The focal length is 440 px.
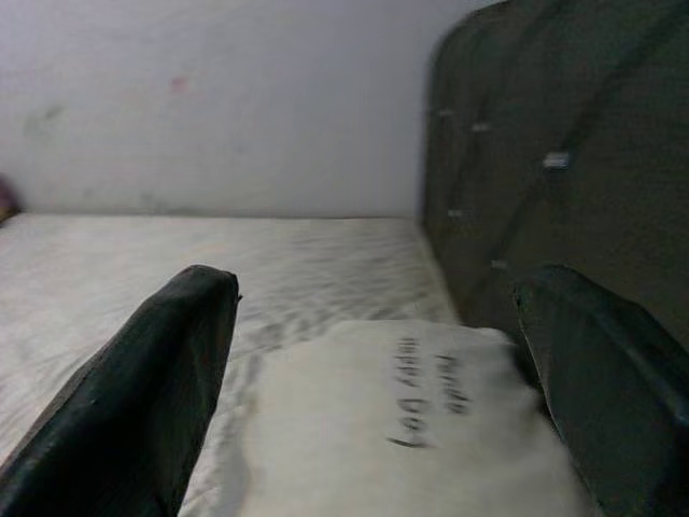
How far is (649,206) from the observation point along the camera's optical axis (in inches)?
11.85

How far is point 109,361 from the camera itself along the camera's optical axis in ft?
0.204

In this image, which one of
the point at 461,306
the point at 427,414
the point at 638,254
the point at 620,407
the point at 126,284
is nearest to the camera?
the point at 620,407

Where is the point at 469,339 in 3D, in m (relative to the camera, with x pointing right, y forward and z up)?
(0.142, 0.500, -0.100)

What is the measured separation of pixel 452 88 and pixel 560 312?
870 mm

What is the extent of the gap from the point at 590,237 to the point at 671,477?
35.5 cm

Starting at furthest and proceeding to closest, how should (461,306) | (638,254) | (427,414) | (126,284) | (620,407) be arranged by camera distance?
(126,284)
(461,306)
(427,414)
(638,254)
(620,407)

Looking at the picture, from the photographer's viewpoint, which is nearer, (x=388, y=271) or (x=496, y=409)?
(x=496, y=409)

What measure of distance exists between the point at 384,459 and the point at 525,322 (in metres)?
0.271

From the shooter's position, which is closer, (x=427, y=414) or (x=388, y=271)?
(x=427, y=414)

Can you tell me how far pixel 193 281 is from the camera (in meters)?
0.085

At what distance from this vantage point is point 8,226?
49.62 inches

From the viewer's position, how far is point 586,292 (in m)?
0.082

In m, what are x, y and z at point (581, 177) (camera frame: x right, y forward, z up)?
(0.210, 0.388, 0.067)

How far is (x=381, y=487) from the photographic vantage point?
1.023 feet

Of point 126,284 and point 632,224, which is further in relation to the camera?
point 126,284

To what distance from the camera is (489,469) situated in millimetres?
322

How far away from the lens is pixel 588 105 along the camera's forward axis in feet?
1.255

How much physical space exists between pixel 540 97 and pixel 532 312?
0.449 meters

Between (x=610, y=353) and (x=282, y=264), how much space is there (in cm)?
96.9

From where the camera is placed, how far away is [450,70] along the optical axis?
35.20 inches

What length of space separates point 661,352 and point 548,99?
1.499 feet

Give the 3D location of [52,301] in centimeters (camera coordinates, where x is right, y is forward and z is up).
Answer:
(-59.0, 87.5, -9.8)
